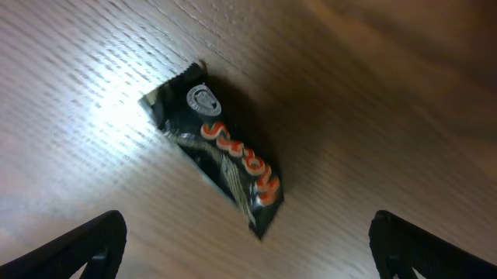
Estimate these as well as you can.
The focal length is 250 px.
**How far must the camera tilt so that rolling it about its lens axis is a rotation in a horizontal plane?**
About 24°.

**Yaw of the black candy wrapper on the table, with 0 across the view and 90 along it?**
About 51°.

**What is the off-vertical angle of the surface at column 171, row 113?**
About 58°.

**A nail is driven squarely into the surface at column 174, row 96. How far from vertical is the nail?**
About 53°.

